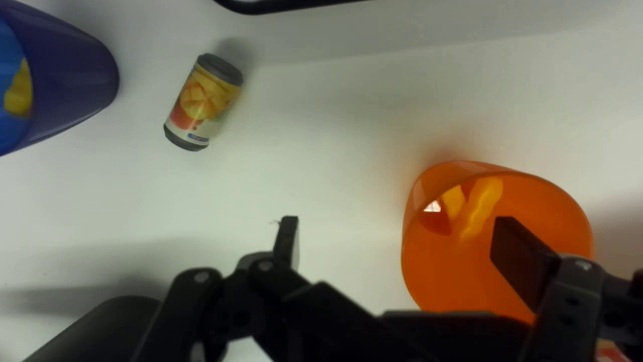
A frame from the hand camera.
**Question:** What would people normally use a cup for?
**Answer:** Holding drinks

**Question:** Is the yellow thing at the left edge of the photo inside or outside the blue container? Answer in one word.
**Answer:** Inside

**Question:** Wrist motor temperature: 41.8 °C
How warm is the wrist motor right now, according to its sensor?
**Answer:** 41.8 °C

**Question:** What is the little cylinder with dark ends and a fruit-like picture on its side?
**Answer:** It looks like a small toy can with a printed food label.

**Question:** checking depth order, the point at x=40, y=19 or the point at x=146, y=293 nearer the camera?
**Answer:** The point at x=40, y=19

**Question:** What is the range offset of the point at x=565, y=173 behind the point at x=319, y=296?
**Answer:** 0.127 m

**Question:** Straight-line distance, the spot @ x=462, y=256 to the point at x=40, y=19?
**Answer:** 0.256 m

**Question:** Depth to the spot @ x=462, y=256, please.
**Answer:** 0.223 m

